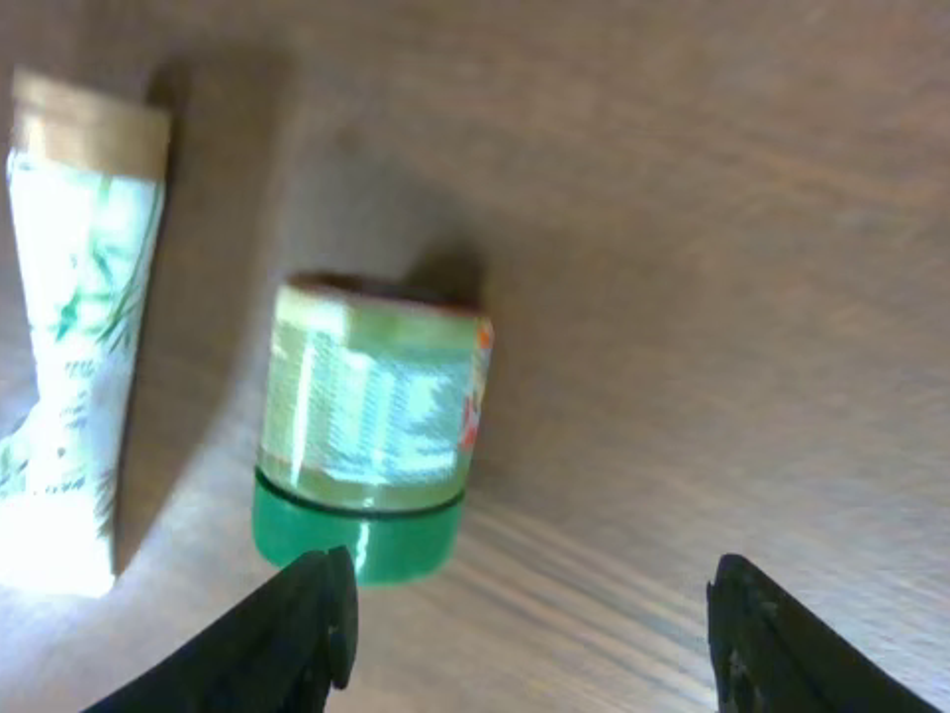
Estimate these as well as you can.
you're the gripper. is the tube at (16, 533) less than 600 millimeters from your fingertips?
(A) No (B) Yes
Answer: B
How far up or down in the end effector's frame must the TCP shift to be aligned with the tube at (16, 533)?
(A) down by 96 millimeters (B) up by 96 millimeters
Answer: A
